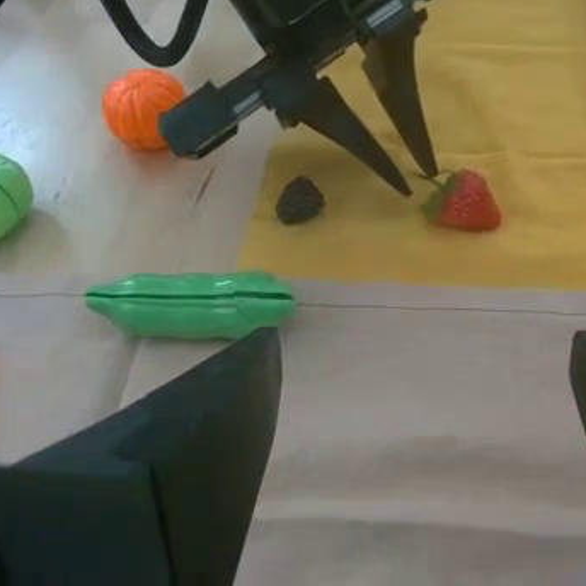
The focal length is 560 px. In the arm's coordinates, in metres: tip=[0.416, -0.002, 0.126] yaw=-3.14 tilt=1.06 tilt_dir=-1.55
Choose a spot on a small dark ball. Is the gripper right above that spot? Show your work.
Small dark ball: pixel (298, 205)
Where the gripper would land: (407, 548)
Gap right in the picture: about -0.053 m
Gap up in the picture: about 0.167 m
Picture right, in the arm's axes = (cos(yaw), sin(yaw)) = (cos(-3.14), sin(-3.14)) = (-1.000, -0.002)
Picture up, in the arm's axes = (-sin(yaw), cos(yaw)) = (0.002, -1.000)
Move = gap right * picture right + gap up * picture up = -0.053 * (-1.000, -0.002) + 0.167 * (0.002, -1.000) = (0.053, -0.167) m
New position = tip + move = (0.416, -0.002) + (0.053, -0.167) = (0.469, -0.169) m
Length of the move = sqrt(0.053^2 + (-0.167)^2) = 0.175 m
Lined up (within 0.02 m)? 0.175 >= 0.02, so no
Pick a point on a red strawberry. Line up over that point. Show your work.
Red strawberry: pixel (462, 205)
Where the gripper would land: (407, 548)
Gap right in the picture: about 0.034 m
Gap up in the picture: about 0.158 m
Picture right, in the arm's axes = (cos(yaw), sin(yaw)) = (cos(-3.14), sin(-3.14)) = (-1.000, -0.002)
Picture up, in the arm's axes = (-sin(yaw), cos(yaw)) = (0.002, -1.000)
Move = gap right * picture right + gap up * picture up = 0.034 * (-1.000, -0.002) + 0.158 * (0.002, -1.000) = (-0.034, -0.158) m
New position = tip + move = (0.416, -0.002) + (-0.034, -0.158) = (0.382, -0.160) m
Length of the move = sqrt((-0.034)^2 + (-0.158)^2) = 0.162 m
Lined up before moving (within 0.02 m)? 0.162 >= 0.02, so no
